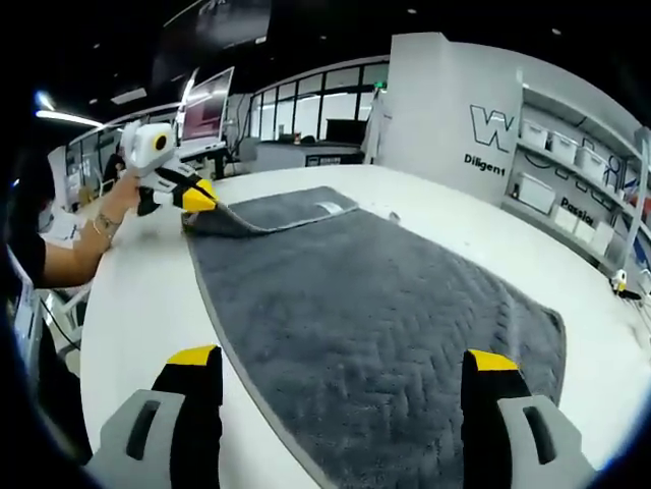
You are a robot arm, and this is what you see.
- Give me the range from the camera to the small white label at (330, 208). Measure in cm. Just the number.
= 41.0
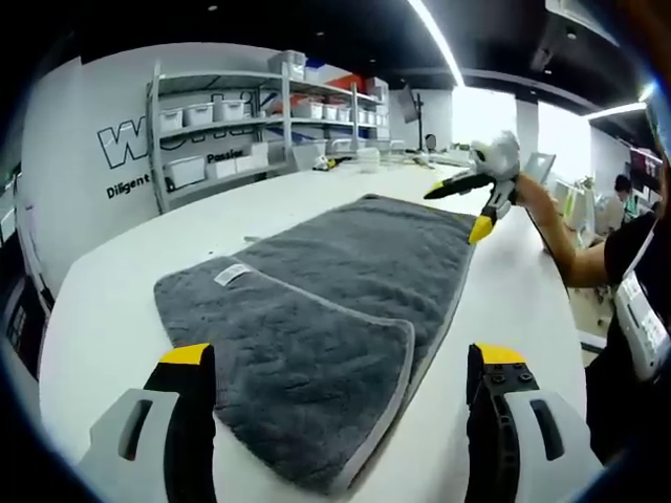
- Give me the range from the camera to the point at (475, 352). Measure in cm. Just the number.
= 8.9
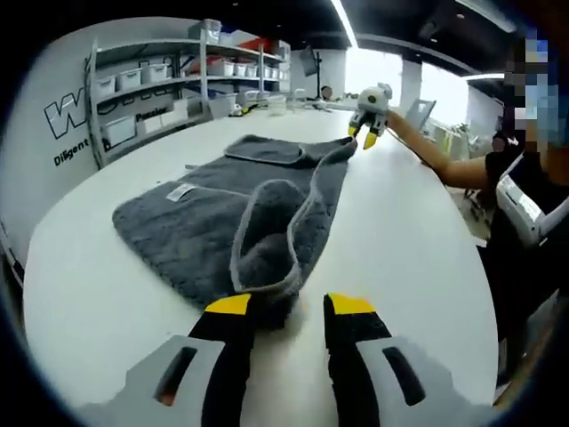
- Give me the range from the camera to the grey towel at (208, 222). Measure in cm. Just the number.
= 20.9
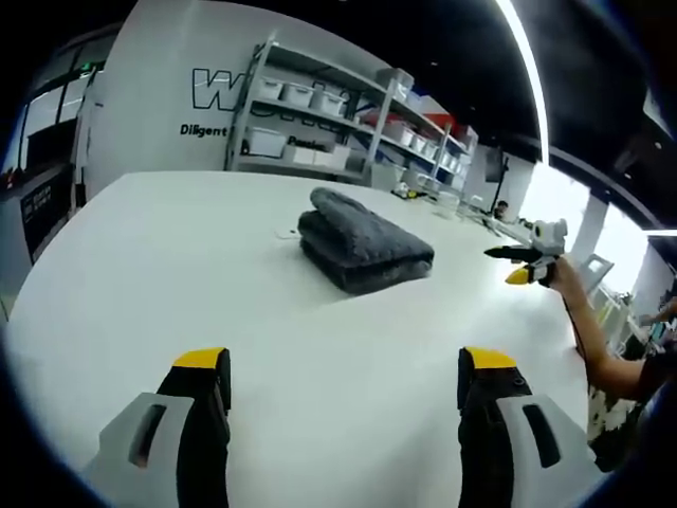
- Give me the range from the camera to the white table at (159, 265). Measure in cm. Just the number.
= 20.1
